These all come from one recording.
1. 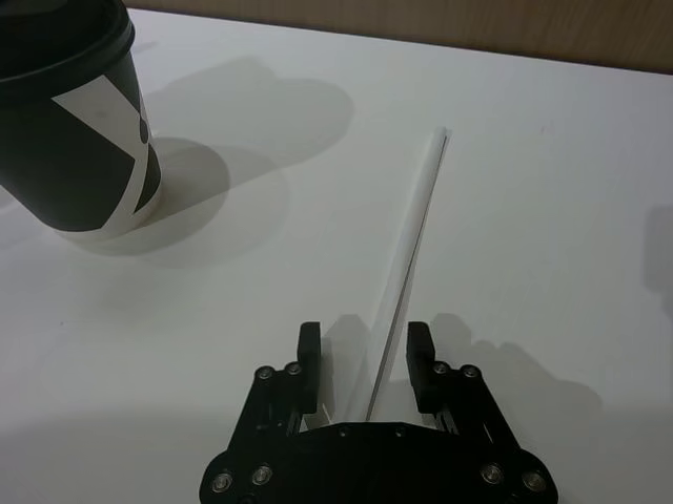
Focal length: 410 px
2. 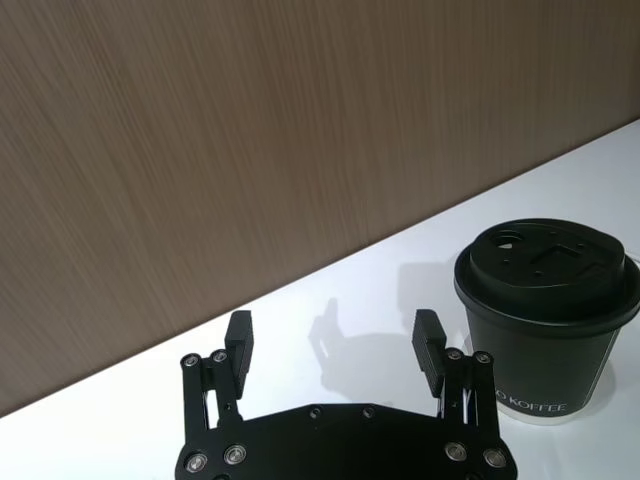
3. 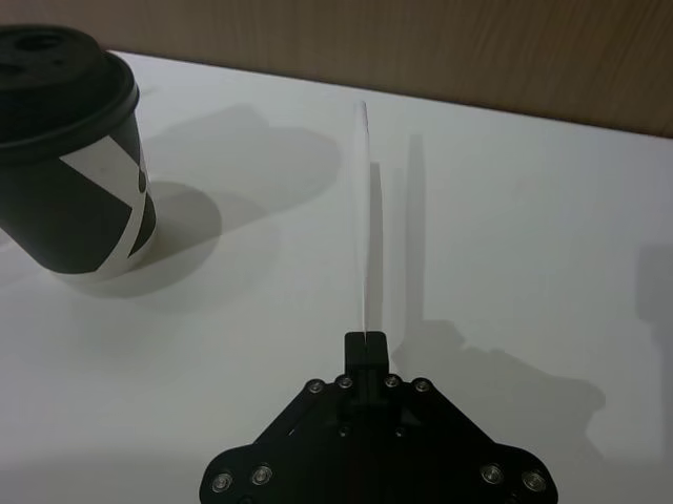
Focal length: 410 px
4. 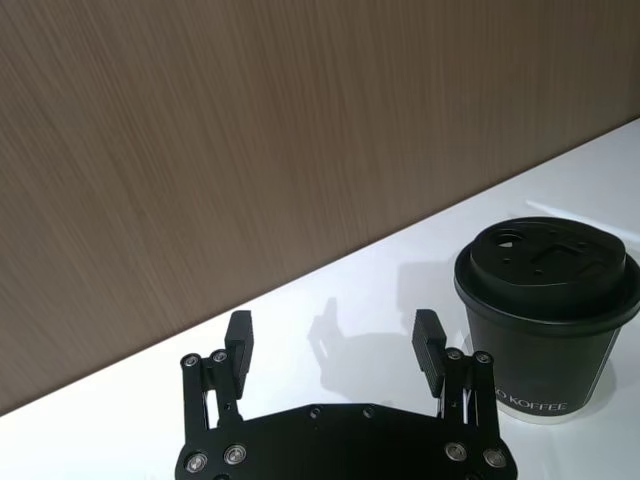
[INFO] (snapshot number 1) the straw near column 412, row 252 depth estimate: 21.3 cm
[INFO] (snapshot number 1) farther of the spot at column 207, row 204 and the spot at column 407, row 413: the spot at column 207, row 204
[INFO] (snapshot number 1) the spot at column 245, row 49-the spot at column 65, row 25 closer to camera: the spot at column 65, row 25
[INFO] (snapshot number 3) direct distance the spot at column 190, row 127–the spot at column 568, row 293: 26.5 cm
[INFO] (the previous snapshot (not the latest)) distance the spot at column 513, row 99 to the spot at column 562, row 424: 28.9 cm
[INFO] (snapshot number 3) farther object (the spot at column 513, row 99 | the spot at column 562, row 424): the spot at column 513, row 99
